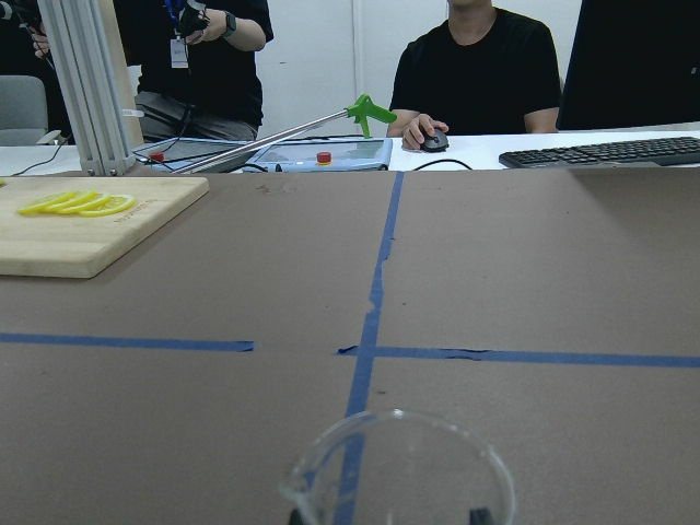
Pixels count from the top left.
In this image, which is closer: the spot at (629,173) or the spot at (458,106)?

The spot at (629,173) is closer.

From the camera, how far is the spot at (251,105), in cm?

Somewhere near 172.7 centimeters.

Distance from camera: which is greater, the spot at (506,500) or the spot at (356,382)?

The more distant is the spot at (356,382).

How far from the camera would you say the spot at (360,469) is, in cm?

Close to 20.9 centimeters.

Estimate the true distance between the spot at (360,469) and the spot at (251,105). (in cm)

Approximately 167.4 centimeters.

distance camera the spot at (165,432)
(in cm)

Depth: 25.7 centimeters.

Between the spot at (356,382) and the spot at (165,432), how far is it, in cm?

Roughly 10.3 centimeters in a straight line.

